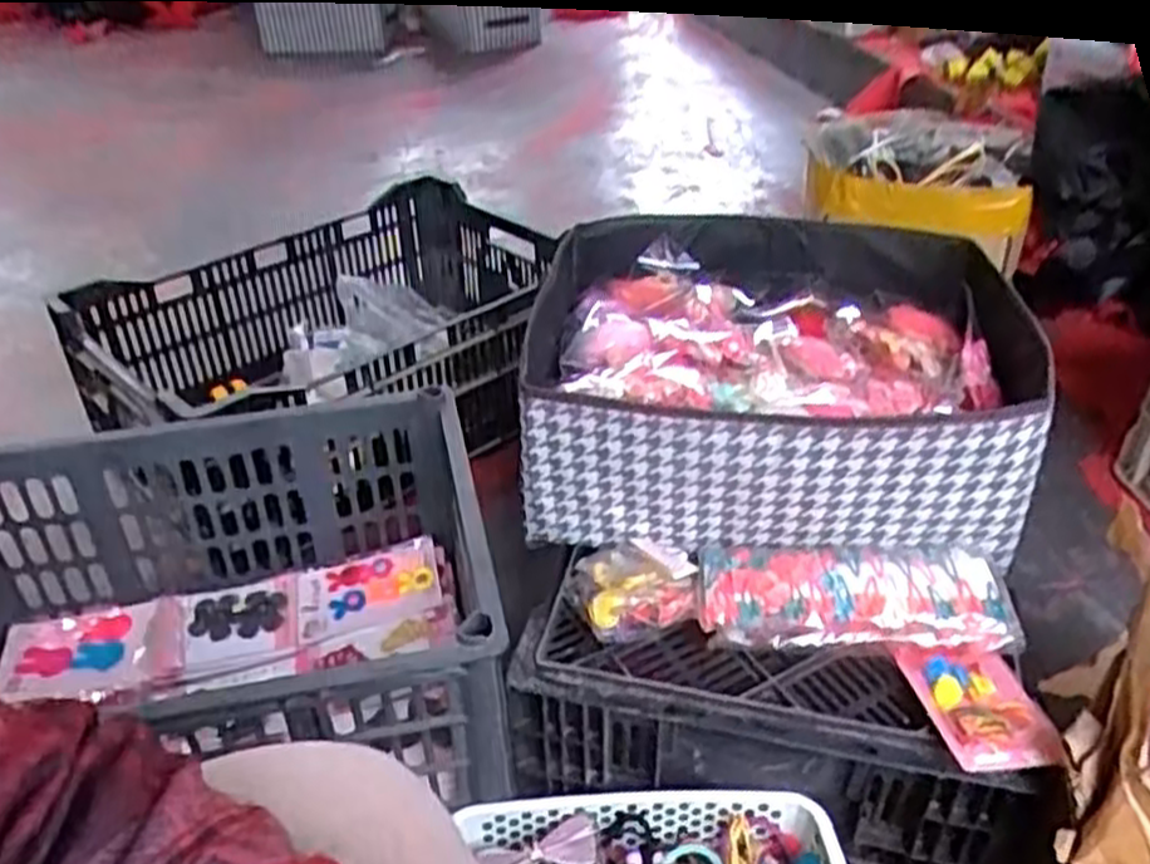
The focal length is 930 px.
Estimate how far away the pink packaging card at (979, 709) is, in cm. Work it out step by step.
Edge pixels: (894, 649), (1065, 764)
Actual size ~ 14.7 cm
Size in the image = sqrt((1065 - 894)**2 + (764 - 649)**2) = 206 px
Distance from the camera = focal length * actual size / size in the image = 930 * 14.7 / 206 = 66.4 cm
